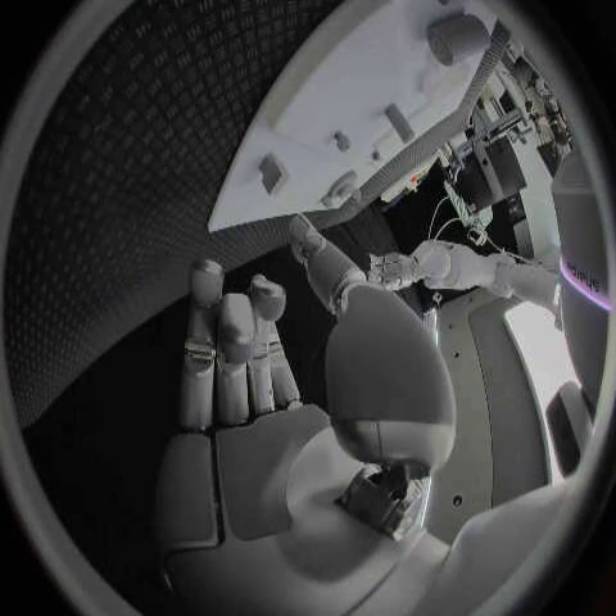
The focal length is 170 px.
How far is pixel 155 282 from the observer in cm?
15.4

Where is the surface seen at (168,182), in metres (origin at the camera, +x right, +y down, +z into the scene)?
(-0.091, -0.067, 0.085)

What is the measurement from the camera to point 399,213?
2443 mm

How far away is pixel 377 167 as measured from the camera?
318mm

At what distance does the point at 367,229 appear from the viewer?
6.229ft

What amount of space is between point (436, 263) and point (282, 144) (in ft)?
1.525

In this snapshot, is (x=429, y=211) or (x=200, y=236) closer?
(x=200, y=236)

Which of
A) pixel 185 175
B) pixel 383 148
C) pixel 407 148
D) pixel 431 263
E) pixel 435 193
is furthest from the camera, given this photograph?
pixel 435 193

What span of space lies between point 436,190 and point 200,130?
313.4cm

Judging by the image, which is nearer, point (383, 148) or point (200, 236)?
point (200, 236)

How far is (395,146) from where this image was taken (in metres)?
0.240

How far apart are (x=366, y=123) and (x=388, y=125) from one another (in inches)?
2.96

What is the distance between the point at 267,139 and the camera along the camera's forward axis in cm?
10.6

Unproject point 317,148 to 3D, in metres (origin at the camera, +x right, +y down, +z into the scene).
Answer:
(0.014, -0.114, 0.131)

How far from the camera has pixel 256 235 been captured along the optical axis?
25.2 centimetres

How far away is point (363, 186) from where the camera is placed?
1.346 feet
